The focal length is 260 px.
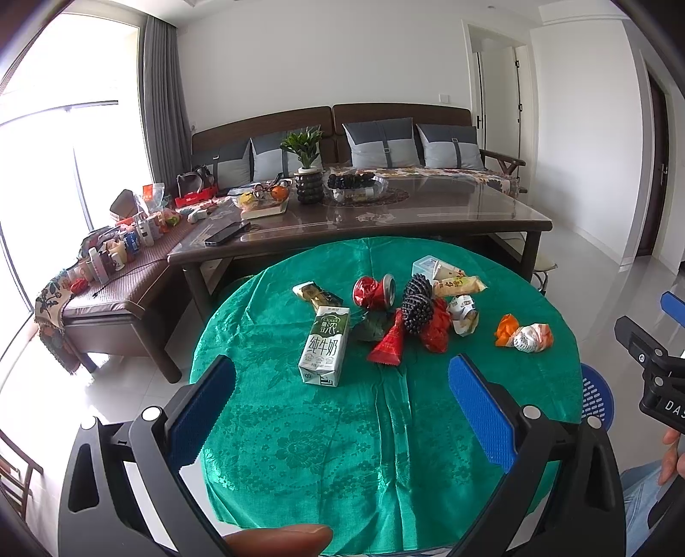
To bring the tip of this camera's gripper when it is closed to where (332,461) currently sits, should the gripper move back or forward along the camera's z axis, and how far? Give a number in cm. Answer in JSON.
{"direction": "forward", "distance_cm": 11.1}

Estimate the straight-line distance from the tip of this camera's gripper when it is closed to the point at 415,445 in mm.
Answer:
200

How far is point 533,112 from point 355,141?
2.212 m

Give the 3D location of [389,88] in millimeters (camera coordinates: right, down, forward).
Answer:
(423, -1764, 1823)

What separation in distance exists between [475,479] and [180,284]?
1.139 m

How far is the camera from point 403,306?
37.3 centimetres

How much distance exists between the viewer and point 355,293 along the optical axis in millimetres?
439

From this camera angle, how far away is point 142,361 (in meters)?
1.035

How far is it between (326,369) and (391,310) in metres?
0.178

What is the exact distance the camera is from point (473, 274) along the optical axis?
20.74 inches

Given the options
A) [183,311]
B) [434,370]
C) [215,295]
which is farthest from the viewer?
[183,311]

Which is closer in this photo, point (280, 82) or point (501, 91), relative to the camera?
point (280, 82)

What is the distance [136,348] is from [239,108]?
6.954 ft

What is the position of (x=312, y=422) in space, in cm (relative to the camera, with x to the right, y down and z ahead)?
(-3.6, 16.3, 28.7)

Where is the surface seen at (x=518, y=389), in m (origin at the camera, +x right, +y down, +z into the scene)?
(0.242, 0.140, 0.281)

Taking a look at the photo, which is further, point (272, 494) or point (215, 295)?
point (215, 295)

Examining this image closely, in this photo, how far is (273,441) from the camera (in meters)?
0.265

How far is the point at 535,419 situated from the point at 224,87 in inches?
107.03

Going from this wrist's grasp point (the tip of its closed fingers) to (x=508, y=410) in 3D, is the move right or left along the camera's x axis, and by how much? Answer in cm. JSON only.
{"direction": "right", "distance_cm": 5.4}

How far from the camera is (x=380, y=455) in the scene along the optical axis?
0.238 meters

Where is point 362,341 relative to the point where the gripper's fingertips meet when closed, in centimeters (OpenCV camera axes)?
(3.1, 4.8, 26.3)

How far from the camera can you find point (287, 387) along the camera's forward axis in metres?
0.334

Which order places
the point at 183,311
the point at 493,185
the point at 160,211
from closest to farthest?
the point at 183,311 → the point at 160,211 → the point at 493,185

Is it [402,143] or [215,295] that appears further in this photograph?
[402,143]

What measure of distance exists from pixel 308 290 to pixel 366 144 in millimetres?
1827

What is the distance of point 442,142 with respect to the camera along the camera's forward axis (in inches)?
73.58

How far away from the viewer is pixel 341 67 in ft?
5.586
